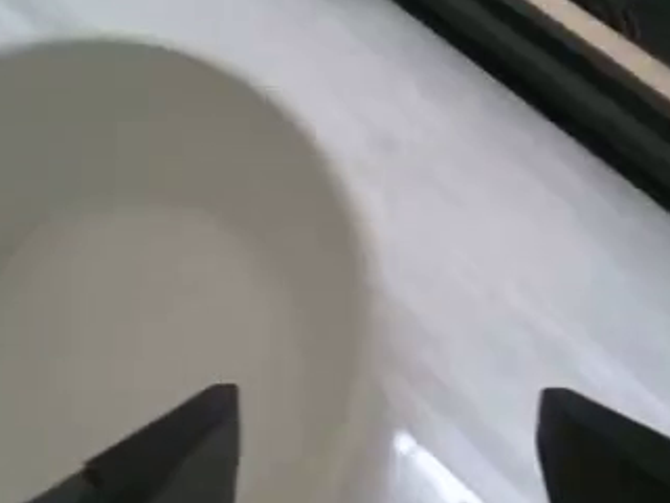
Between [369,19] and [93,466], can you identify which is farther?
[369,19]

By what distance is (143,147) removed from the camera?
233mm

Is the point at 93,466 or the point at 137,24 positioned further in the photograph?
the point at 137,24

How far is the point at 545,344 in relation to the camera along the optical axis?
206 millimetres

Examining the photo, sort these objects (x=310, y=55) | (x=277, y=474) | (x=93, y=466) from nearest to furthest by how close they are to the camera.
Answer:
1. (x=93, y=466)
2. (x=277, y=474)
3. (x=310, y=55)

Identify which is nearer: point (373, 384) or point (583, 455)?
point (583, 455)

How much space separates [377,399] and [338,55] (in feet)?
0.457

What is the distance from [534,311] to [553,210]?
0.122 ft

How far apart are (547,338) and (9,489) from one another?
0.574 feet

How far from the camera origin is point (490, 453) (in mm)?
193

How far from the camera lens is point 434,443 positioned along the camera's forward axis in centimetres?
19.7

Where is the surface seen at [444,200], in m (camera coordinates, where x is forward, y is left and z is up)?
(0.236, -0.037, 0.017)

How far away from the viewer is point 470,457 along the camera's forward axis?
193mm

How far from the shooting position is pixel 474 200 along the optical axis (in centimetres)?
23.4

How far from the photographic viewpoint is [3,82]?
8.74 inches

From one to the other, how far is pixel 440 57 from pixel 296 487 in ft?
0.550

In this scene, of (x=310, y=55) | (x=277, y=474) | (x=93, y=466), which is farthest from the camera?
(x=310, y=55)

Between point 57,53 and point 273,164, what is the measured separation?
0.253 feet

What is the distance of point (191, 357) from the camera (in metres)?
0.222

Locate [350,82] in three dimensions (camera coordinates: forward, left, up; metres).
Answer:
(0.265, -0.006, 0.064)

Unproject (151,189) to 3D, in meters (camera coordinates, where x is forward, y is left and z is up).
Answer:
(0.244, 0.066, 0.022)

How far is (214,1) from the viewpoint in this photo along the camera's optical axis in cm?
29.5

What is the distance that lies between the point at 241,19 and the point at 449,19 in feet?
0.278
